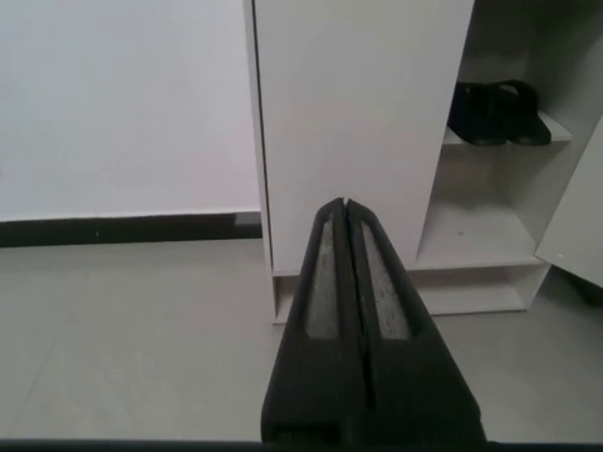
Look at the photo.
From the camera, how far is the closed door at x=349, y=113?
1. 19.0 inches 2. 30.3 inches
1
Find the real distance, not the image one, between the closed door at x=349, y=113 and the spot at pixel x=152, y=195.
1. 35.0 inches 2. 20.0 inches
2
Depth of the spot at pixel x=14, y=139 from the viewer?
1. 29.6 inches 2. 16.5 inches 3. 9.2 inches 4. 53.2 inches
1
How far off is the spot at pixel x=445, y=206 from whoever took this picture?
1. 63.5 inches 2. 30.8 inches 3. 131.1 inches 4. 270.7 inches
2
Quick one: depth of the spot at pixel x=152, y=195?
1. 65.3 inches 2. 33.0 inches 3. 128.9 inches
2
